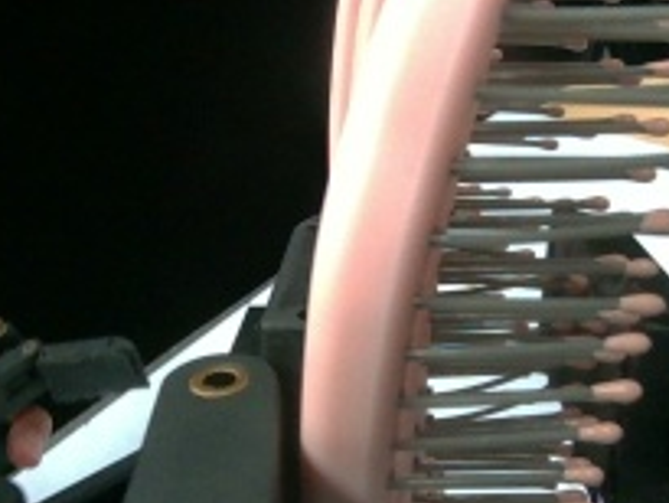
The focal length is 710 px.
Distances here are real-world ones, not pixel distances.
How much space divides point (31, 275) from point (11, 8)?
372mm

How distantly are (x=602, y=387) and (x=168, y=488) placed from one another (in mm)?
43

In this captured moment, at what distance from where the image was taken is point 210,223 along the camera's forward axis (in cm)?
118.0

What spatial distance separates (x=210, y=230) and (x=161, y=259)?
91mm

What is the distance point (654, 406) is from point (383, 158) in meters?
0.041

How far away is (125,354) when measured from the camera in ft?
0.964

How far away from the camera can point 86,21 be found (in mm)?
971

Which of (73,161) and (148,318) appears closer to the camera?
(73,161)

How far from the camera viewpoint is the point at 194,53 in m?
1.064

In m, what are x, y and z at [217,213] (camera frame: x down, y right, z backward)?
(-0.062, -0.190, -1.178)

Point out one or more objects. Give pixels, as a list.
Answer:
- bristles (543, 213)

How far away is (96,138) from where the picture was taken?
1.034 metres

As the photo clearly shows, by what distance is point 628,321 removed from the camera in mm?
73

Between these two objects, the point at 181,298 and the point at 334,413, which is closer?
the point at 334,413

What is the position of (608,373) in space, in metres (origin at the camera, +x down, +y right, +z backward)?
(0.013, 0.029, -0.073)

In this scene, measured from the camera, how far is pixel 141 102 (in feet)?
3.447

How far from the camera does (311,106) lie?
3.931 feet

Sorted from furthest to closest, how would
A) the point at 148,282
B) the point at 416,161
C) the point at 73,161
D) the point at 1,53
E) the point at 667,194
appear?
the point at 148,282 > the point at 73,161 > the point at 1,53 > the point at 667,194 > the point at 416,161
